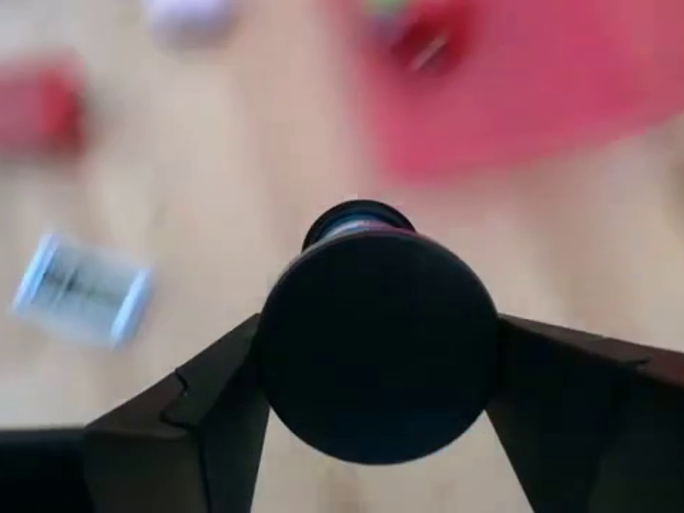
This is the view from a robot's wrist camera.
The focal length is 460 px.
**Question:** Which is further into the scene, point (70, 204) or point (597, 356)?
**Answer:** point (70, 204)

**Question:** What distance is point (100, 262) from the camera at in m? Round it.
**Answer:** 0.26

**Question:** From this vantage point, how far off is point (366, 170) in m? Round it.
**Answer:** 0.28

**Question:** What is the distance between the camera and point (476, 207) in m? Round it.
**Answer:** 0.28

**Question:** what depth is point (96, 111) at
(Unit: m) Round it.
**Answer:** 0.28

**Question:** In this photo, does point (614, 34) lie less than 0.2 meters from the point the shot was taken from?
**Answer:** nope

